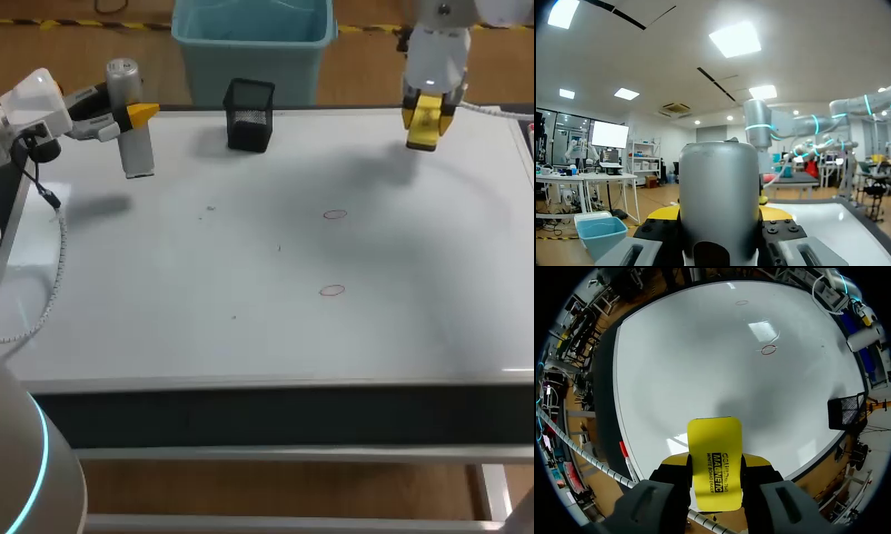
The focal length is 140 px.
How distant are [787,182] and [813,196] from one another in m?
2.207

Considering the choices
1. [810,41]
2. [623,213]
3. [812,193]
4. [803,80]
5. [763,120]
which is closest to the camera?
[763,120]

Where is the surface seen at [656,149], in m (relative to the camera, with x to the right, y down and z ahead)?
(-2.150, 0.564, 4.993)

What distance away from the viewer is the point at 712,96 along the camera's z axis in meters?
3.645

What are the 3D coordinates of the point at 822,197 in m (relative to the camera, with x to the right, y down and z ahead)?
(2.575, 1.460, 2.343)

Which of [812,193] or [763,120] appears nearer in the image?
[763,120]

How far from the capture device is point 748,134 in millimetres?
525

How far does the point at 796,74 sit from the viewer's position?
2282mm

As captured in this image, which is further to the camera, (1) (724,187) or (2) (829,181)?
(2) (829,181)

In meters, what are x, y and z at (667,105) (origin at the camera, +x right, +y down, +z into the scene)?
(-1.428, -0.858, 4.150)

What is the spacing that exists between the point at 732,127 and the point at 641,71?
407.6 cm

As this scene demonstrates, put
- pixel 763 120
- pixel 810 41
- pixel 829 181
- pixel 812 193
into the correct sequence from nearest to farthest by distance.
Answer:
1. pixel 763 120
2. pixel 810 41
3. pixel 812 193
4. pixel 829 181

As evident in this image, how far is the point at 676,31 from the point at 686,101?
2.458 metres

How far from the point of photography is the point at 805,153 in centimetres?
143.1

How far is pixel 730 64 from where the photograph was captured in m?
2.324

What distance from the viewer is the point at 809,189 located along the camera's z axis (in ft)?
3.913

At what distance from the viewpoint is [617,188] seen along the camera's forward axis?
10.777 feet

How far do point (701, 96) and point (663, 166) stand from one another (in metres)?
2.975

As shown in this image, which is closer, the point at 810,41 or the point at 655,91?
the point at 810,41

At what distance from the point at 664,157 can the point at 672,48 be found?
4212 millimetres

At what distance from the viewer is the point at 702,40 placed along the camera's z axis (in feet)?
5.697

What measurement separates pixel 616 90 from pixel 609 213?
2945 mm

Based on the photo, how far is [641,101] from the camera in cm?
373.9
